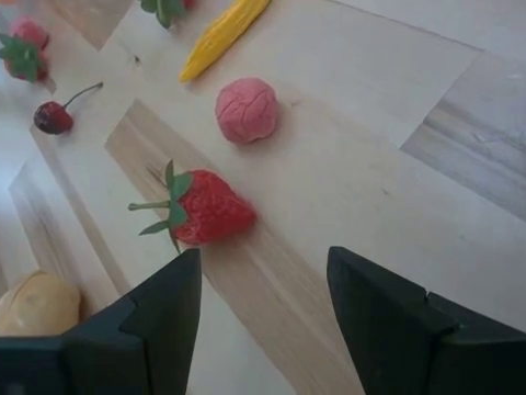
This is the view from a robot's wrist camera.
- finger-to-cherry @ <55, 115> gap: 0.207 m
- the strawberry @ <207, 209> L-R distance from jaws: 0.020 m left
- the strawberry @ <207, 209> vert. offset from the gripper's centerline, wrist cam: 0.003 m up
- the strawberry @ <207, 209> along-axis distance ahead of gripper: 0.034 m
